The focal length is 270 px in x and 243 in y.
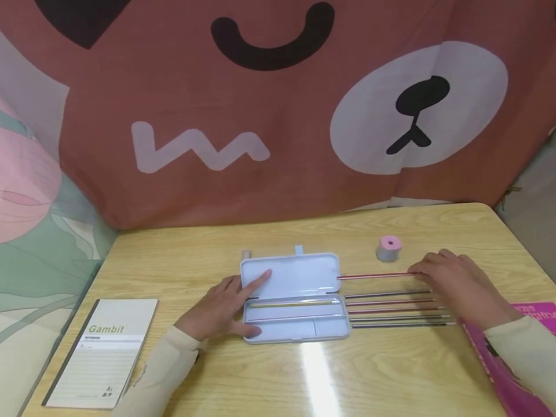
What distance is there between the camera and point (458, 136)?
57.7cm

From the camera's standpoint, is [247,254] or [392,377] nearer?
[392,377]

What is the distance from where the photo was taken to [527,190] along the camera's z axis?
63.1 centimetres

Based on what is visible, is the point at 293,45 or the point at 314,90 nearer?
the point at 293,45

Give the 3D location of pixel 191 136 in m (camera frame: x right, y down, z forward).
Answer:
(-0.175, -0.162, 0.550)

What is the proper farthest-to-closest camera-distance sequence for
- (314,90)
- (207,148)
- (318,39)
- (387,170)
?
1. (387,170)
2. (207,148)
3. (314,90)
4. (318,39)

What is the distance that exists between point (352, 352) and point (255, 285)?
8.61 inches

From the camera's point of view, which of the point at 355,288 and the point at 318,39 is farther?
the point at 355,288

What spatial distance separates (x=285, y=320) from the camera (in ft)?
1.742

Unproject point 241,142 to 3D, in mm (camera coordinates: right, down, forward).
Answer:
(-75, -149, 555)

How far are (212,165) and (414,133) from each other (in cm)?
43.1

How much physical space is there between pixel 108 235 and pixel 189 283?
0.286m

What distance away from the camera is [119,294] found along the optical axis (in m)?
0.612

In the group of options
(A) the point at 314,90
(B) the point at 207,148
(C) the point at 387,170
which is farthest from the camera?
(C) the point at 387,170

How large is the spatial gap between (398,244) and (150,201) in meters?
0.591

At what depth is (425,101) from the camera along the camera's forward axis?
512 millimetres

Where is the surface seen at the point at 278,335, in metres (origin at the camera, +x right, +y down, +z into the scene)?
(0.001, 0.265, 0.512)

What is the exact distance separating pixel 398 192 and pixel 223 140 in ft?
1.462

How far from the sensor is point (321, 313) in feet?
1.769

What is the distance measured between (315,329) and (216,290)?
0.208 m

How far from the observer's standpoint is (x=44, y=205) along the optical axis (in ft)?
1.763

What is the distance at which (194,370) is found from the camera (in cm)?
48.8

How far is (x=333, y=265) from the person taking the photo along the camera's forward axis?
1.852 ft
